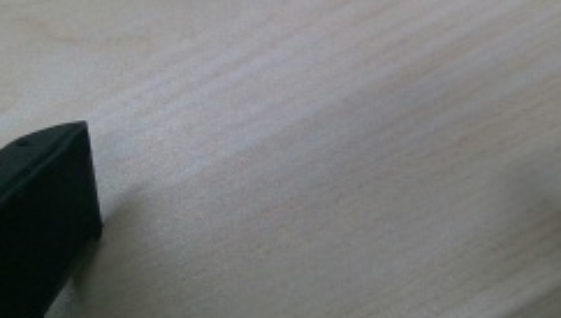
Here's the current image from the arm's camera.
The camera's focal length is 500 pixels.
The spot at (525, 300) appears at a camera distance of 0.095 m.
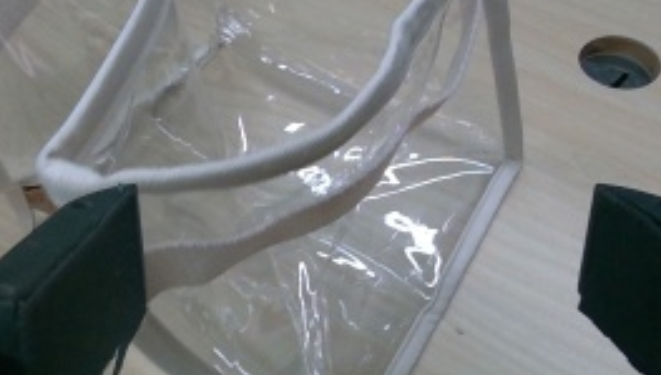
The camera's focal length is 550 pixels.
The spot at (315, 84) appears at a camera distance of 0.386 m.
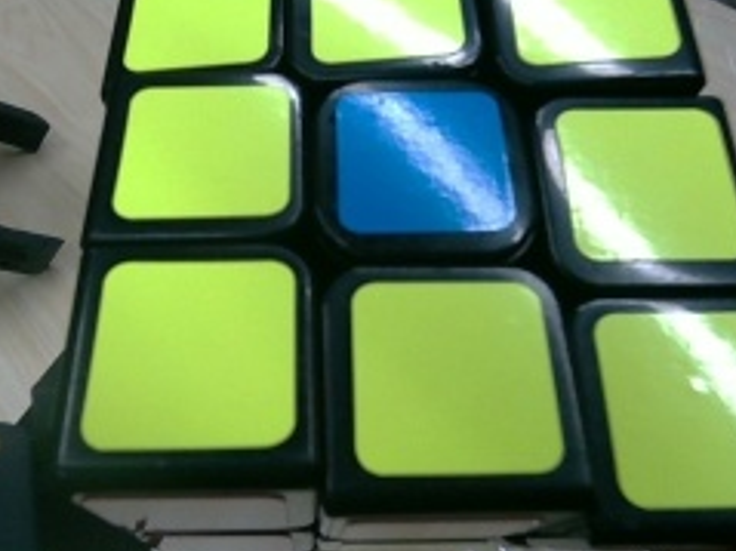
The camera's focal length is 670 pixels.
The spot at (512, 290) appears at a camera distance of 0.068 m.
